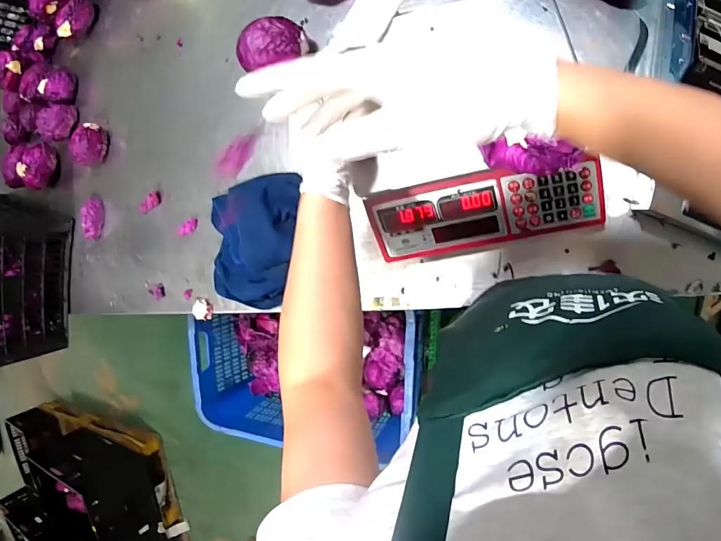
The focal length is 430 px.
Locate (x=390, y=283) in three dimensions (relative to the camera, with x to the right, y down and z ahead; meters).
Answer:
(0.043, 0.018, 0.615)

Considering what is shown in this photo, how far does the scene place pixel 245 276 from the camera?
683 millimetres

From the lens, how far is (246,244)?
25.56 inches

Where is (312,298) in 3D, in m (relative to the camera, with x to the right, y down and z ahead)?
(-0.044, 0.026, 0.401)

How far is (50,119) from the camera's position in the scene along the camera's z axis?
762 mm

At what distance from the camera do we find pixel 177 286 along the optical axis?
757mm

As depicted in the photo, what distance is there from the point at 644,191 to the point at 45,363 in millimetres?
2967

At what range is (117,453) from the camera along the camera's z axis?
170.0 centimetres

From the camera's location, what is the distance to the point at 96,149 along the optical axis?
2.498 ft

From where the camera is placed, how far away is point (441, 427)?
0.839ft

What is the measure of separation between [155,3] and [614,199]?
3.060ft

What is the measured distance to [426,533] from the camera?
202mm

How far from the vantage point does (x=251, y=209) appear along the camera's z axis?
64.9 cm

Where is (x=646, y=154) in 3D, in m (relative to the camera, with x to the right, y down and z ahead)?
(0.154, -0.064, 0.190)

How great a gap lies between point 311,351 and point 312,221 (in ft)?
0.419

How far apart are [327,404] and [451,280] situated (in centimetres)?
30.0

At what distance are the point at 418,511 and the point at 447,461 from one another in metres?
0.035
